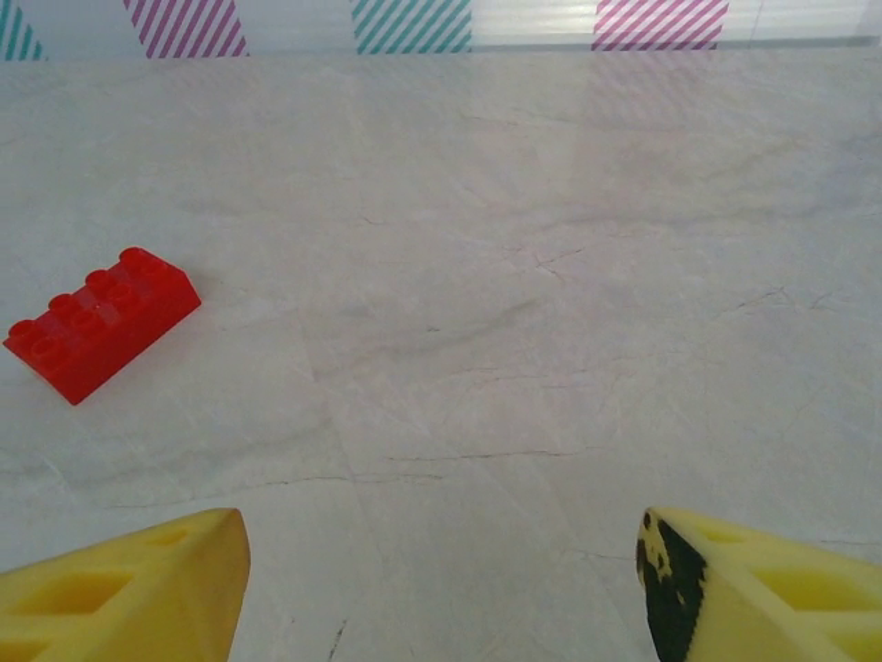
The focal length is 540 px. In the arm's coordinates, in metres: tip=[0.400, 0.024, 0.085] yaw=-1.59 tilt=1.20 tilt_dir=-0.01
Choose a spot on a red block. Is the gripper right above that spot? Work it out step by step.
Red block: at (93, 330)
Where the gripper would land: (455, 642)
Gap right in the image ≈ -0.135 m
Gap up in the image ≈ 0.102 m
Image right, in the arm's axes = (cos(yaw), sin(yaw)) = (cos(-1.59), sin(-1.59)) = (-0.019, -1.000)
Image up, in the arm's axes = (-sin(yaw), cos(yaw)) = (1.000, -0.019)
Move = gap right × image right + gap up × image up = -0.135 × (-0.019, -1.000) + 0.102 × (1.000, -0.019) = (0.105, 0.133) m
Goal = tip + move = (0.400, 0.024) + (0.105, 0.133) = (0.505, 0.157) m
Distance to move = √(0.105² + 0.133²) = 0.169 m
Lined up (within 0.02 m)? 0.169 ≥ 0.02, so no
